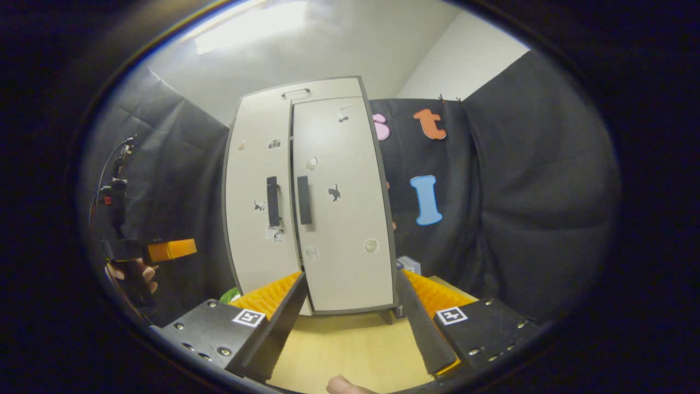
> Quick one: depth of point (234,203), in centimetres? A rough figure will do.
45
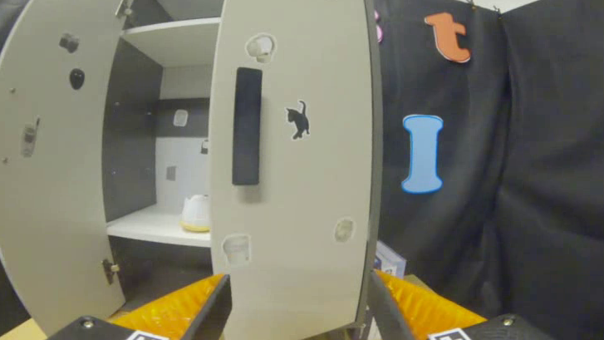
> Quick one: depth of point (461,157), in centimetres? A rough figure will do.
89
